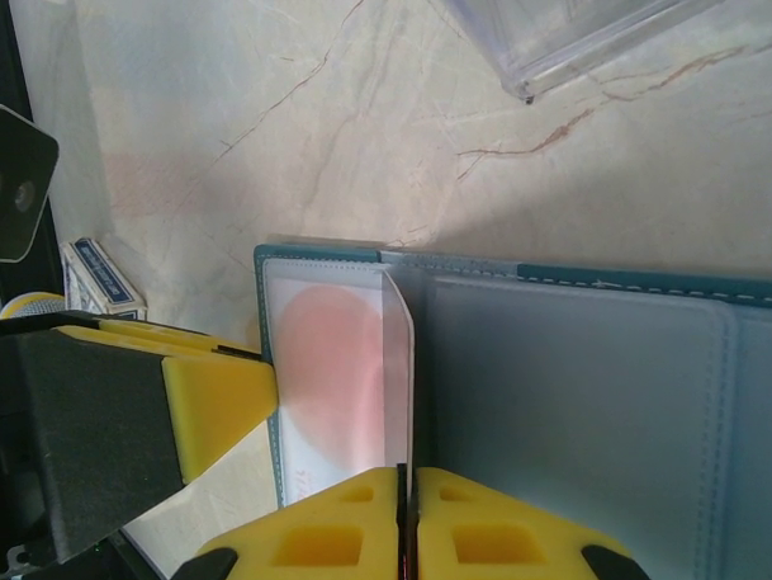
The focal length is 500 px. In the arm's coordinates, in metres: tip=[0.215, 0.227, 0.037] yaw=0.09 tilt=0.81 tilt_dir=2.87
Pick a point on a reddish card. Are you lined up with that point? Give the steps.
Reddish card: at (334, 354)
Going straight down, the gripper lands at: (488, 447)
Error right in the picture ≈ -0.052 m
Error up in the picture ≈ 0.011 m
Picture right, in the arm's axes = (cos(yaw), sin(yaw)) = (cos(0.09), sin(0.09)) = (0.996, 0.090)
Picture up, in the arm's axes = (-sin(yaw), cos(yaw)) = (-0.090, 0.996)
Move = error right × picture right + error up × picture up = -0.052 × (0.996, 0.090) + 0.011 × (-0.090, 0.996) = (-0.053, 0.006) m
Target = tip + move = (0.215, 0.227) + (-0.053, 0.006) = (0.162, 0.233) m
Length of the move = √((-0.053)² + 0.006²) = 0.053 m
Lined up (within 0.02 m)? 0.053 ≥ 0.02, so no
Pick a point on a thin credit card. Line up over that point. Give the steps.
Thin credit card: at (399, 368)
Going straight down, the gripper lands at: (488, 447)
Error right in the picture ≈ -0.025 m
Error up in the picture ≈ 0.013 m
Picture right, in the arm's axes = (cos(yaw), sin(yaw)) = (cos(0.09), sin(0.09)) = (0.996, 0.090)
Picture up, in the arm's axes = (-sin(yaw), cos(yaw)) = (-0.090, 0.996)
Move = error right × picture right + error up × picture up = -0.025 × (0.996, 0.090) + 0.013 × (-0.090, 0.996) = (-0.026, 0.011) m
Target = tip + move = (0.215, 0.227) + (-0.026, 0.011) = (0.189, 0.238) m
Length of the move = √((-0.026)² + 0.011²) = 0.028 m
Lined up to begin with (within 0.02 m)? 0.028 ≥ 0.02, so no
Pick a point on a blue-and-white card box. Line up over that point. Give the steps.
Blue-and-white card box: at (102, 281)
Going straight down, the gripper lands at: (488, 447)
Error right in the picture ≈ -0.254 m
Error up in the picture ≈ 0.015 m
Picture right, in the arm's axes = (cos(yaw), sin(yaw)) = (cos(0.09), sin(0.09)) = (0.996, 0.090)
Picture up, in the arm's axes = (-sin(yaw), cos(yaw)) = (-0.090, 0.996)
Move = error right × picture right + error up × picture up = -0.254 × (0.996, 0.090) + 0.015 × (-0.090, 0.996) = (-0.254, -0.008) m
Target = tip + move = (0.215, 0.227) + (-0.254, -0.008) = (-0.039, 0.219) m
Length of the move = √((-0.254)² + (-0.008)²) = 0.254 m
Lined up to begin with (within 0.02 m)? 0.254 ≥ 0.02, so no
